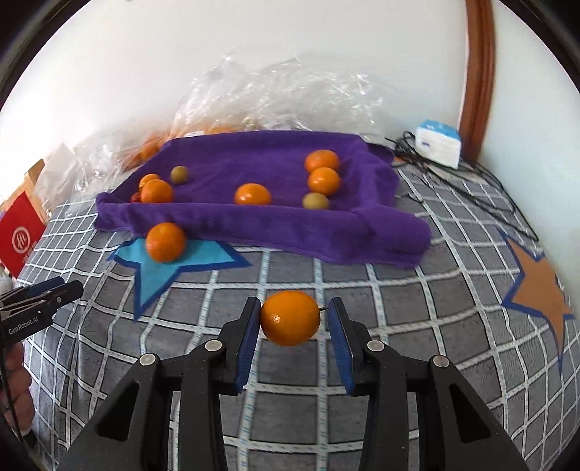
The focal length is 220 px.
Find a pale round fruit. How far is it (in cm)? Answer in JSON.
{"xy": [313, 200], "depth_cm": 20.5}
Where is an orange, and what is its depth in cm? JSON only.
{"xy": [290, 314], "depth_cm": 10.5}
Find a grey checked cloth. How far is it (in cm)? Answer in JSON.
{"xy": [294, 419], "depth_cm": 9.9}
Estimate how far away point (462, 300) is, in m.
0.14
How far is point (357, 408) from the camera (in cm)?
10.0
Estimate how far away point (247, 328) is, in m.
0.09
